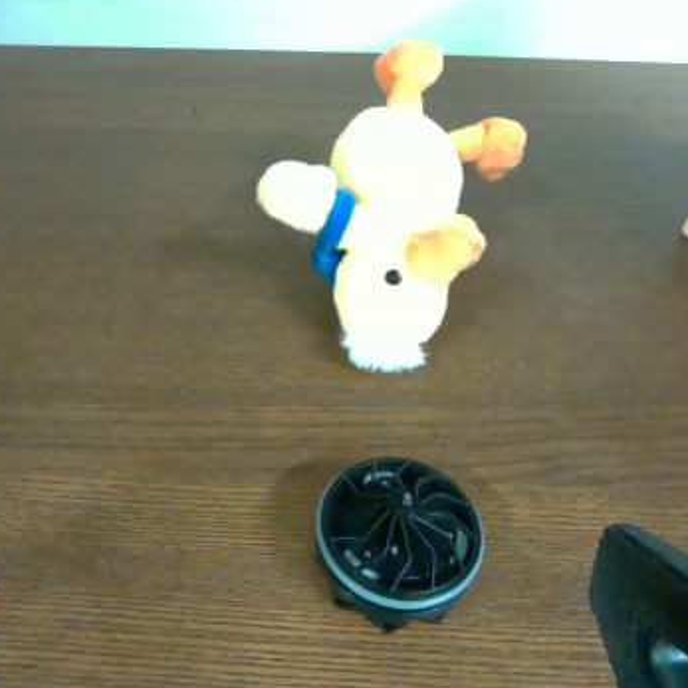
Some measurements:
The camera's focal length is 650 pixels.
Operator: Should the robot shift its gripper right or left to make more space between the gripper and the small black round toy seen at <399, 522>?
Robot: left
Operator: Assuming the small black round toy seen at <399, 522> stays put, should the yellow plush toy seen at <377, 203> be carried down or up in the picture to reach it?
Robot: down
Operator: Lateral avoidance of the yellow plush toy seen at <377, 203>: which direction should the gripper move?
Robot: left
